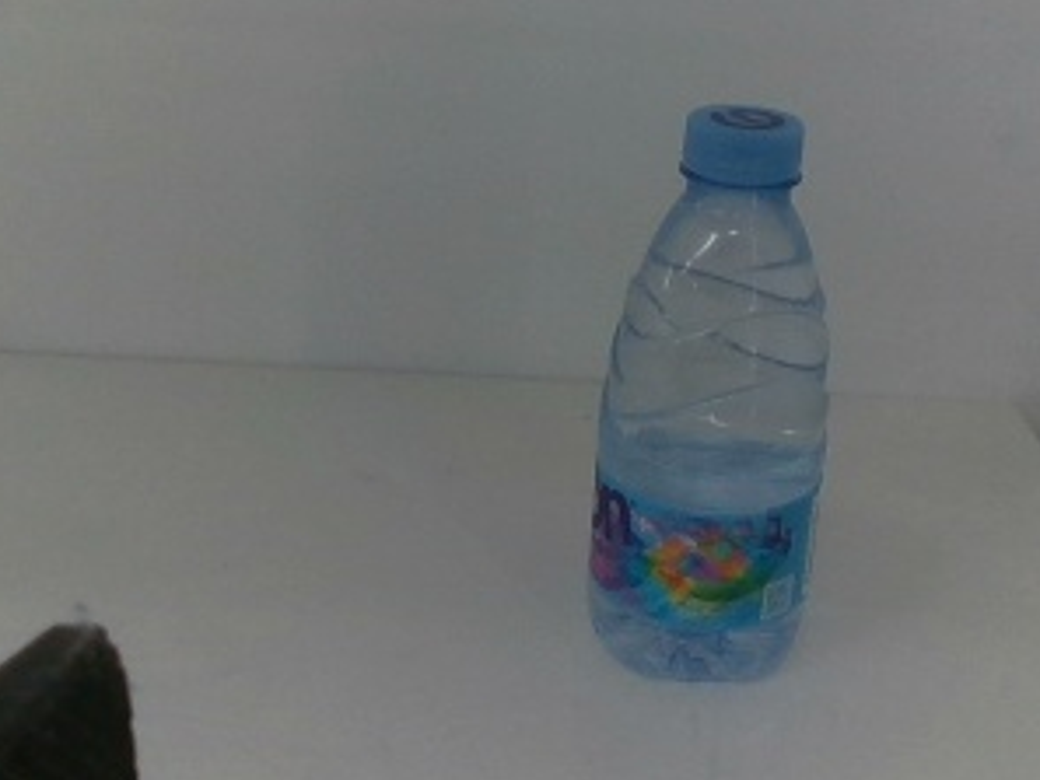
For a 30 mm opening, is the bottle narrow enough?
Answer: No
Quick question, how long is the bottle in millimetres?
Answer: 167
